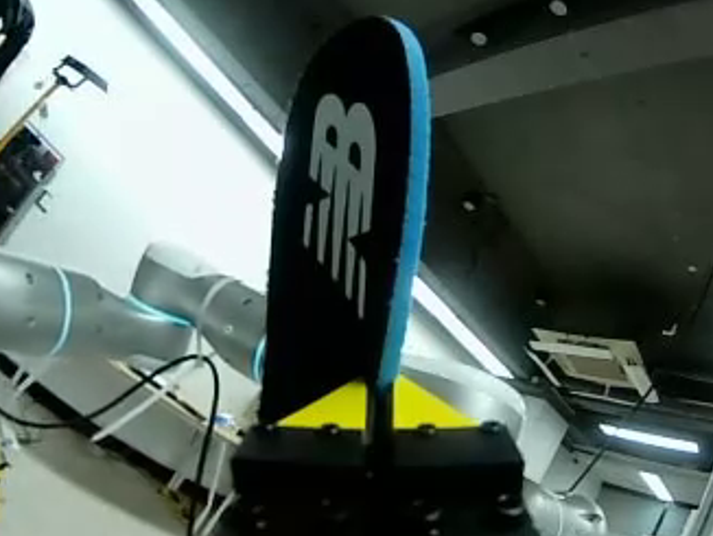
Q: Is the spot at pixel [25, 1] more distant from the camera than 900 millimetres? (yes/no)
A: Yes
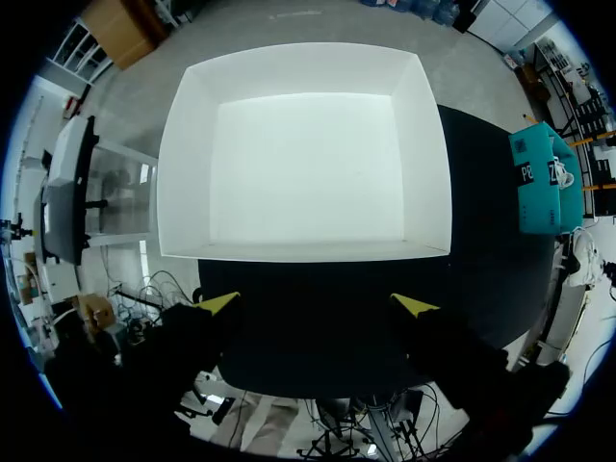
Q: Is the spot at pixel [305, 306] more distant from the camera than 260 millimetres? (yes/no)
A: Yes
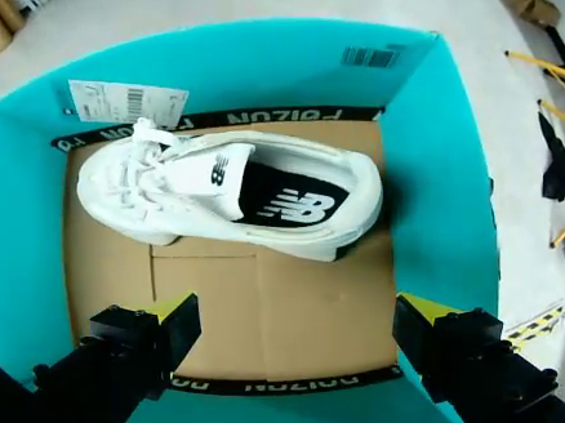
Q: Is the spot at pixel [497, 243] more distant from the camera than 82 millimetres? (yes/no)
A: Yes
